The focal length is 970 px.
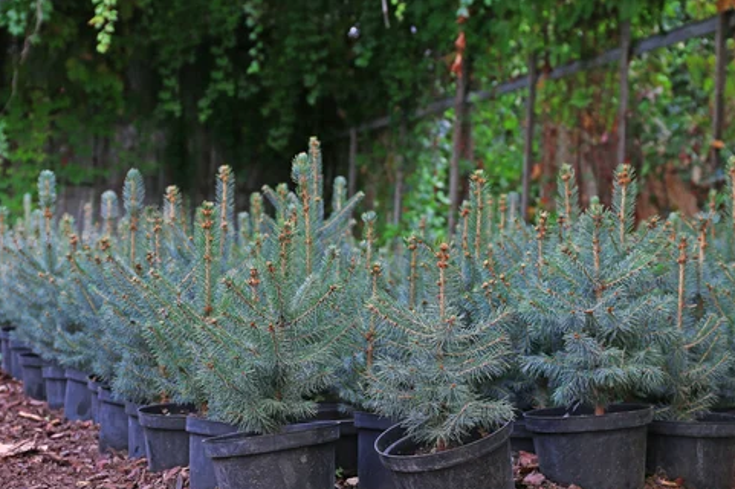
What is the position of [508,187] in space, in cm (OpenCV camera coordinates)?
(107, -43, 741)

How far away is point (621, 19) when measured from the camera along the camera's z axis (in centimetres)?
615

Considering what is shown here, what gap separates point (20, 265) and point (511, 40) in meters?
4.15

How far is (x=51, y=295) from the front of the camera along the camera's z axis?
168 inches

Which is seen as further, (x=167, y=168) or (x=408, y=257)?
(x=167, y=168)

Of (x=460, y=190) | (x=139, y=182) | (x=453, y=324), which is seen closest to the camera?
(x=453, y=324)

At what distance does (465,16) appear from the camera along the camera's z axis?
21.2ft

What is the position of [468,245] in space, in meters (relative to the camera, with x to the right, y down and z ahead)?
(0.33, 0.00, 3.19)

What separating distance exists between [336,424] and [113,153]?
8.77 meters

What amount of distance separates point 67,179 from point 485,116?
4956 mm

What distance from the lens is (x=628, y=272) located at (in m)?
2.60

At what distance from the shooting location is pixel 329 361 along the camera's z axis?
274 centimetres

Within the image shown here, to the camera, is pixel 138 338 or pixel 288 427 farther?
pixel 138 338

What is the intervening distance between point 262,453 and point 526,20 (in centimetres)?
503

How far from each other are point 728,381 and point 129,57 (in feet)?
29.1

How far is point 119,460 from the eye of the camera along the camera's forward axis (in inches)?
138

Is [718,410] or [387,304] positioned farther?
[718,410]

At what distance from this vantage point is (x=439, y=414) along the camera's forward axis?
8.03 ft

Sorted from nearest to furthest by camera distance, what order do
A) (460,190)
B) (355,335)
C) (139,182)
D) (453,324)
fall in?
(453,324) → (355,335) → (139,182) → (460,190)

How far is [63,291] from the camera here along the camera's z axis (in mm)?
3947

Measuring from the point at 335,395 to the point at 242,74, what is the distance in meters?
8.51

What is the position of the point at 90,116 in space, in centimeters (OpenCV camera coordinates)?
(-303, -140, 1072)

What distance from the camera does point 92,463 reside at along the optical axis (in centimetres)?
353
